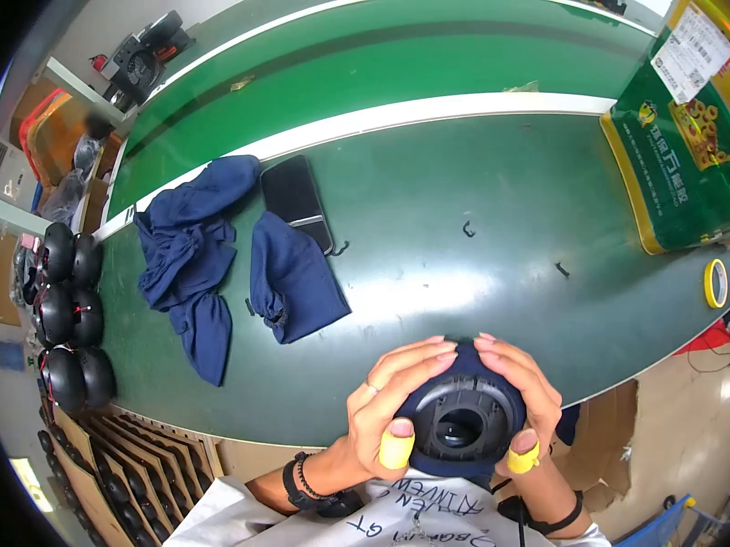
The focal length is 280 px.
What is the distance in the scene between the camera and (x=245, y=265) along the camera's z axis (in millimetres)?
352

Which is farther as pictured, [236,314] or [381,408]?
[236,314]

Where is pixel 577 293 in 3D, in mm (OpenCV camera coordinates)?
(249, 26, 260)

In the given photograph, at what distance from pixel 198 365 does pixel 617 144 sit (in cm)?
69.5

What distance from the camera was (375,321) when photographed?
0.307m

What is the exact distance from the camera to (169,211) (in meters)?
0.313

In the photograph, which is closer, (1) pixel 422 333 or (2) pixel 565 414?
(1) pixel 422 333

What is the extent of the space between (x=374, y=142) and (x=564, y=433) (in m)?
1.253

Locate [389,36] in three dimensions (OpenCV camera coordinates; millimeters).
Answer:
(30, -410, 354)

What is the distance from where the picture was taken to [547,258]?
275 millimetres

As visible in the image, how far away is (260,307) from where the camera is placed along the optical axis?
0.945ft

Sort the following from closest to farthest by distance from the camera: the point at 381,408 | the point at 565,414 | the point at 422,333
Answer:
the point at 381,408 < the point at 422,333 < the point at 565,414

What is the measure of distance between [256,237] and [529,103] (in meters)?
0.415

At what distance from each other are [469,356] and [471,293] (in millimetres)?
99

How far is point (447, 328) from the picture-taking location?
0.291 m

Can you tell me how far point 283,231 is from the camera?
0.307 meters

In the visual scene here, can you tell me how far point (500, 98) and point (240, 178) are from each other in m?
0.383

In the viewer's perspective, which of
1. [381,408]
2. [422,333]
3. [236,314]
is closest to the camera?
[381,408]

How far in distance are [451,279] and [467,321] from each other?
0.162ft

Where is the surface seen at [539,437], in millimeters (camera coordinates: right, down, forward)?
(139, 138, 168)

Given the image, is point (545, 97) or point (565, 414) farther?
point (565, 414)

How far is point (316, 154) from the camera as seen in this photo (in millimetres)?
349

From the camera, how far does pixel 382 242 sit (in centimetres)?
31.5
